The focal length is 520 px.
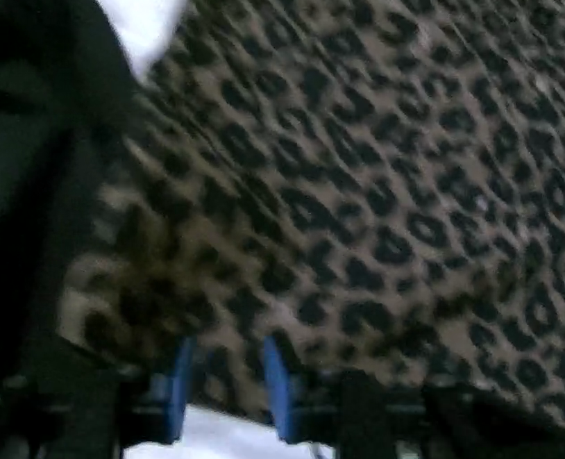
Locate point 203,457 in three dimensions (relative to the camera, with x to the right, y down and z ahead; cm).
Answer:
(-3.4, 10.3, 21.7)

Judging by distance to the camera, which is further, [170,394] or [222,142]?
[222,142]

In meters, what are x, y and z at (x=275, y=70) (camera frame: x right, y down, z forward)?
(-0.003, -0.092, 0.292)

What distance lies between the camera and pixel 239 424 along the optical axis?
8.85 inches

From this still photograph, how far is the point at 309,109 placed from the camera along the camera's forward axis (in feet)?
0.946

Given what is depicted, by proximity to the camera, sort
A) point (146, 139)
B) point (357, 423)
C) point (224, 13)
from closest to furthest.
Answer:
point (357, 423) → point (146, 139) → point (224, 13)

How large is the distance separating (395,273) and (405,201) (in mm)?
43

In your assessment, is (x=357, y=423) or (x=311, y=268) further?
(x=311, y=268)

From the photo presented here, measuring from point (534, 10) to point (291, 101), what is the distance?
258mm

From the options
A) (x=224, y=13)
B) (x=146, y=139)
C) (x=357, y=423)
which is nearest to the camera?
(x=357, y=423)

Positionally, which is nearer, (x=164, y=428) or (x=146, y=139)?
(x=164, y=428)

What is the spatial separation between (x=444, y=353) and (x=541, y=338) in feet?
0.214

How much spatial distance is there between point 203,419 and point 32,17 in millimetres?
229

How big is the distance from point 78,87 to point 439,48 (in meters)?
0.226

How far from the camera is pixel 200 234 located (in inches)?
8.58

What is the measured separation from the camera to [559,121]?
1.042 ft

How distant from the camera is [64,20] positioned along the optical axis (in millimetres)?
264

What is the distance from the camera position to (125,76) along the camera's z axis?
0.888ft

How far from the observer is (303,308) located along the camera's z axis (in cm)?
24.0

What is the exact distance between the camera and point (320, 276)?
249 mm

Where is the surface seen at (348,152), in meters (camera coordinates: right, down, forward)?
(0.037, -0.042, 0.284)

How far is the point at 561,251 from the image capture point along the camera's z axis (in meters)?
0.286

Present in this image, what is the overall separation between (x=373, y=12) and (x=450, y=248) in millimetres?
164
